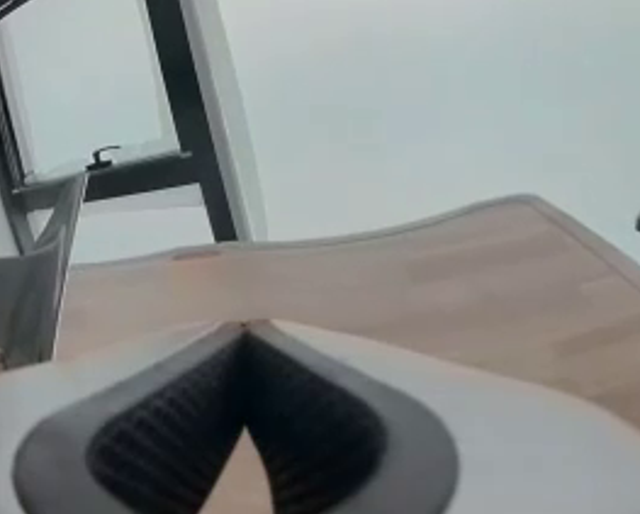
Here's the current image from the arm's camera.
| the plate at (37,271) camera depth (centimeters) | 15.3 |
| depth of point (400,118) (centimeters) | 96.4 |
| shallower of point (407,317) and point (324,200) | point (407,317) |
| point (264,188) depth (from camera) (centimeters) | 109.1 |
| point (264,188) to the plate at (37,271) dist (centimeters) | 96.4 |
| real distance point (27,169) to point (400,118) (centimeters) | 136.1 |
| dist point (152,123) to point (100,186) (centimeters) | 28.7 |
